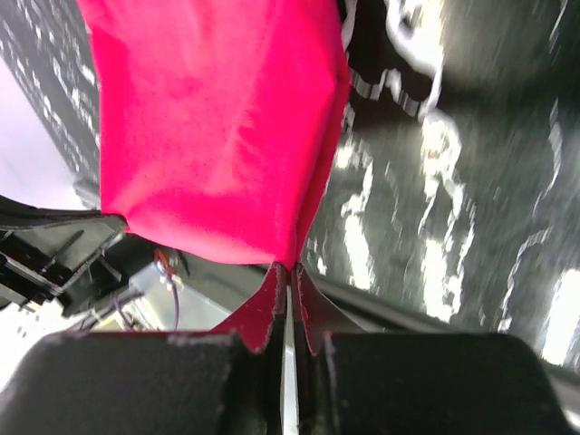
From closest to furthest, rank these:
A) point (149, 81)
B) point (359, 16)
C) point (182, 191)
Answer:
1. point (359, 16)
2. point (182, 191)
3. point (149, 81)

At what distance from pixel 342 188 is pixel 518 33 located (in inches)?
5.06

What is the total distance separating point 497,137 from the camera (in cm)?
15.8

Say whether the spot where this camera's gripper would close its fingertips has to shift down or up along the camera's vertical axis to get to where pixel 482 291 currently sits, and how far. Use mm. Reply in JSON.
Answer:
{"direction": "down", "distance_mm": 22}

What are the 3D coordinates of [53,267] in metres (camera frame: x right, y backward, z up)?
(-0.210, -0.308, -0.041)

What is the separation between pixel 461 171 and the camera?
178mm

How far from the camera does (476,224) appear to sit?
0.19 m

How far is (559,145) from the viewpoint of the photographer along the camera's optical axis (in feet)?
0.47

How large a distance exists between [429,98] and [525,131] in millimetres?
44

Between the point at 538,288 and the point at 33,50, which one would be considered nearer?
the point at 538,288

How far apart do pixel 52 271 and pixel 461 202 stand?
327 millimetres

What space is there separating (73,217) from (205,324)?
1.301 feet

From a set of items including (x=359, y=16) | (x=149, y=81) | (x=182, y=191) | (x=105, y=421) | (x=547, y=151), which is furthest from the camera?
(x=149, y=81)

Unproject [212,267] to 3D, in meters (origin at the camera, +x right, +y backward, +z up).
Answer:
(-0.108, -0.472, -0.062)

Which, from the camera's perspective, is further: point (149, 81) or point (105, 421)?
point (149, 81)

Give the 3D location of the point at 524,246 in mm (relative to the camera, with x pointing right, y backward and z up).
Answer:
(117, -178, -13)

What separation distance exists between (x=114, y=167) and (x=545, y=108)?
29.8 cm

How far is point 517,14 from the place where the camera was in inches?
5.15

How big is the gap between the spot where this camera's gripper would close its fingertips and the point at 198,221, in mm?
96

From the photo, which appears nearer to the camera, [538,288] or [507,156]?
[507,156]

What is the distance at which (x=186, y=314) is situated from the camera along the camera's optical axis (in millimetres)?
699

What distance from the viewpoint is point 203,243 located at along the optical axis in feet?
0.70

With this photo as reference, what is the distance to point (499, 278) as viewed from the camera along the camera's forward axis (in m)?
0.20

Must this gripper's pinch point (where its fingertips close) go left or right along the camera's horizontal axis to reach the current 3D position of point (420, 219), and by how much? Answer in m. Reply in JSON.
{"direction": "right", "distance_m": 0.078}

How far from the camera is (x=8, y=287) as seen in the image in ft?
0.93

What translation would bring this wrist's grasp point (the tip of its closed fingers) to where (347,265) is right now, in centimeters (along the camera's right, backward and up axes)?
(4.5, -13.4, -1.6)

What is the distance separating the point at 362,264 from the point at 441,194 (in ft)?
0.31
